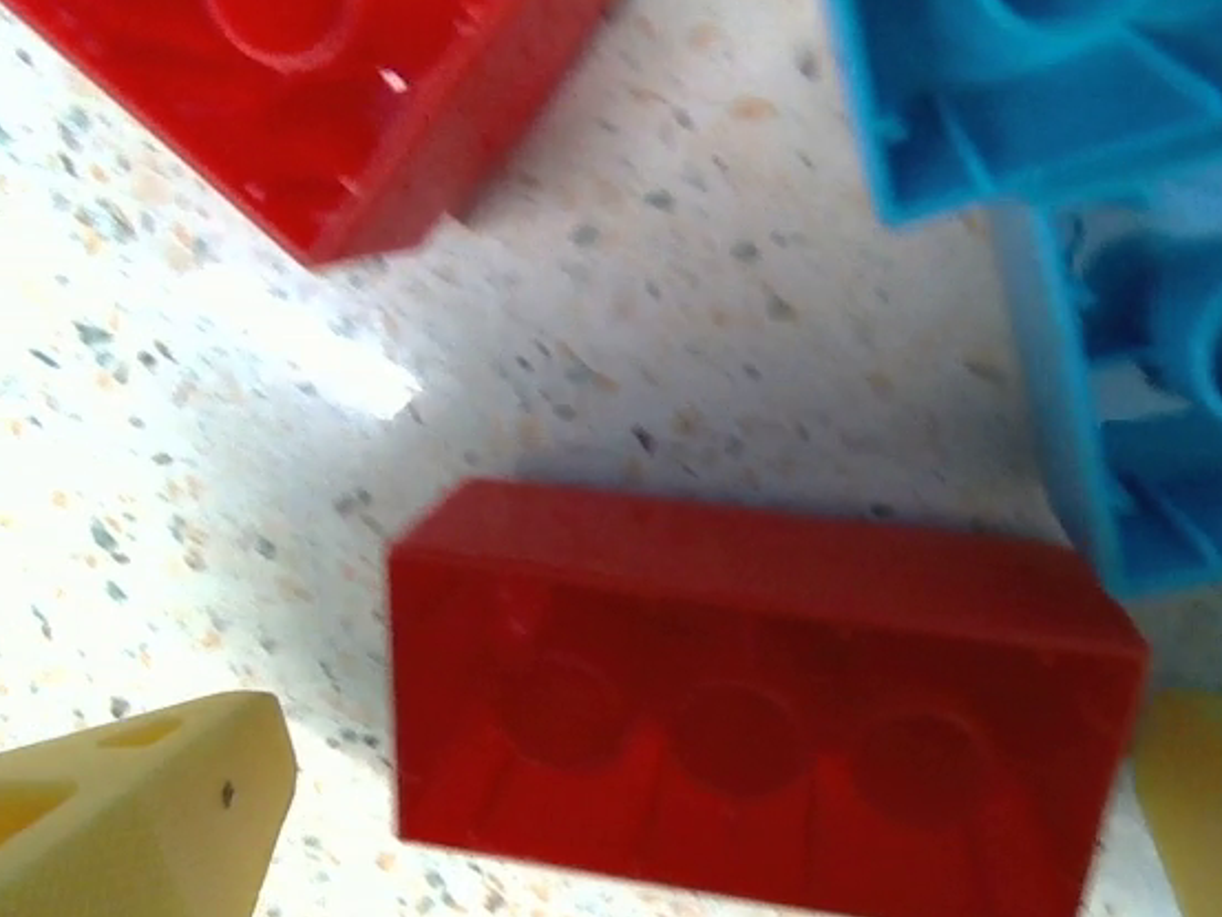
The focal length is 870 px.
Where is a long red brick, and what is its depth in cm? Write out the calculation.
Position in the image: (761, 728)
Endpoints: (393, 668), (1124, 750)
Apparent span = sqrt((1124 - 393)^2 + (750 - 668)^2) = 736 px
Physical span: about 6.4 cm
Distance from the camera = focal length * physical span / apparent span = 870 * 6.4 / 736 = 7.6 cm
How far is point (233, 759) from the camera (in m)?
0.083
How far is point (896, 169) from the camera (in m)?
0.065
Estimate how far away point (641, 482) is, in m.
0.095
